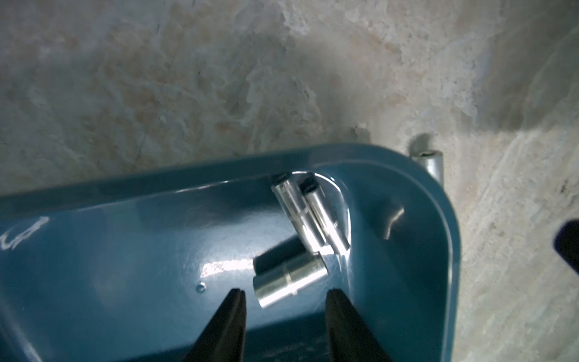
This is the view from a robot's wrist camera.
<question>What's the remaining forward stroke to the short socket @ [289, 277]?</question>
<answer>2.9 centimeters</answer>
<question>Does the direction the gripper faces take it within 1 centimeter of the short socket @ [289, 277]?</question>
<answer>no</answer>
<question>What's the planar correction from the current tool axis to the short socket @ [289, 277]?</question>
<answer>right 0.2 centimeters, down 2.1 centimeters</answer>
